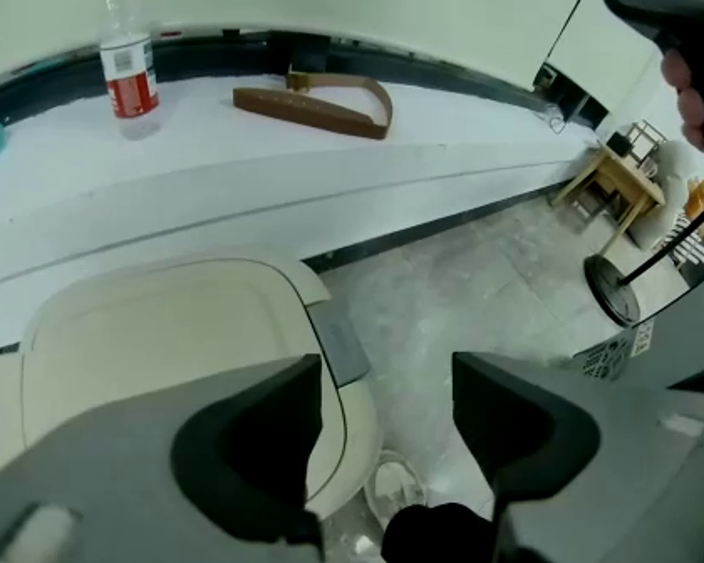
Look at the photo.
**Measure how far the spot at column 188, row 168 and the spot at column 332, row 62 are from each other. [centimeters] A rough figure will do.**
My estimate is 42 centimeters.

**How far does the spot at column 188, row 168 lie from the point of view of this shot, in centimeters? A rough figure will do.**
Estimated at 26 centimeters.

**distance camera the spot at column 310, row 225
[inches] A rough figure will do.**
Roughly 18 inches.

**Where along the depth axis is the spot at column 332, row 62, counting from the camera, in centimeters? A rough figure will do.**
43 centimeters, roughly.

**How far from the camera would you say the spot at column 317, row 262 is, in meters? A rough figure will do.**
The spot at column 317, row 262 sits about 0.61 meters away.

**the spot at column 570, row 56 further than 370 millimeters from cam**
yes

